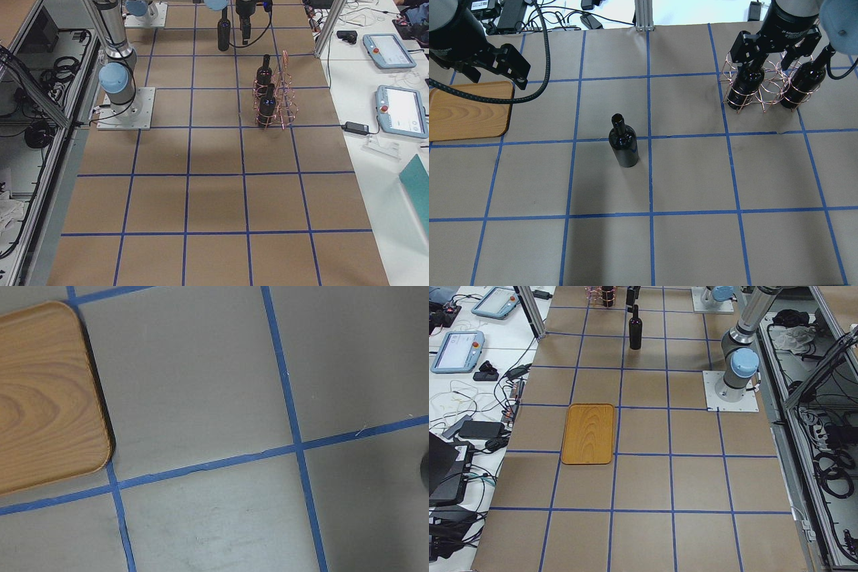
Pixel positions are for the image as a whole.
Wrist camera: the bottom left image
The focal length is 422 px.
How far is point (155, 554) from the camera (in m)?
0.544
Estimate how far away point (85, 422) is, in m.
0.536
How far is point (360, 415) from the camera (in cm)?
52.7
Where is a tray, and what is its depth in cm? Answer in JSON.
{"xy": [31, 401], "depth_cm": 53.8}
